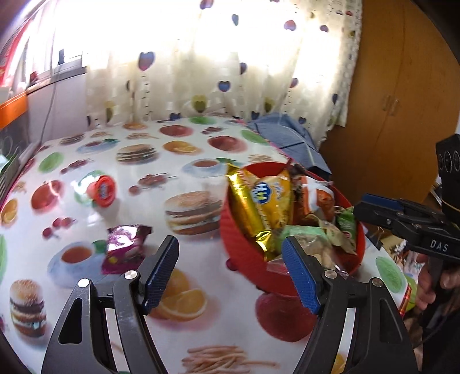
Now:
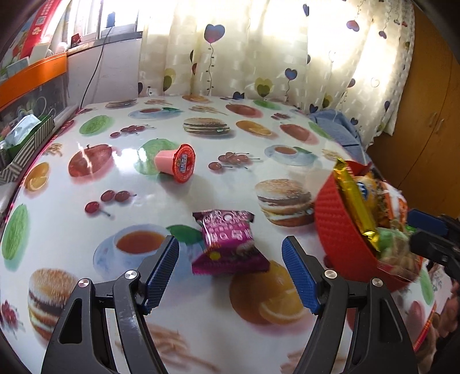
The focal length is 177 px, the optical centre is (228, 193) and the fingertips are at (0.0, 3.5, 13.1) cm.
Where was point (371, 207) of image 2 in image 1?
[273, 206]
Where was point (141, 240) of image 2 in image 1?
[76, 253]
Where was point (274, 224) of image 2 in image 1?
[177, 234]
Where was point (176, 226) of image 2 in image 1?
[98, 241]
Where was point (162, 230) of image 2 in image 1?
[89, 245]
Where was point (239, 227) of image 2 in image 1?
[131, 237]
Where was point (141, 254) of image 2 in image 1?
[77, 263]
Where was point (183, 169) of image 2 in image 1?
[104, 195]
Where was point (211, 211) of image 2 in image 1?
[117, 227]
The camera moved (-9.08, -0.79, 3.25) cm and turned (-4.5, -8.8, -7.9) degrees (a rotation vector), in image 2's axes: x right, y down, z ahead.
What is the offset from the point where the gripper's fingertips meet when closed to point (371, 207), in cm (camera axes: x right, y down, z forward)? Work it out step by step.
Same point in image 1: (273, 206)
Lens distortion: too large to triangulate
Estimated depth: about 16.9 cm
Right of the camera: about 18.0 cm
Down from the camera: about 1.8 cm
From the fingertips = (right, down, depth) - fingertips = (18.0, 1.8, 16.9) - (0.0, 3.5, 13.1) = (18.0, -1.7, 3.8) cm
Between the fingers? no
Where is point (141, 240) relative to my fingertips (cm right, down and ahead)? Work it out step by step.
Same point in image 1: (76, 253)
Lens distortion: too large to triangulate
Estimated depth: about 15.3 cm
Right of the camera: about -8.5 cm
Down from the camera: about 4.6 cm
From the fingertips = (right, down, depth) - fingertips = (-8.5, 4.6, 15.3) - (0.0, 3.5, 13.1) = (-8.5, 1.1, 2.2) cm
Between the fingers? no
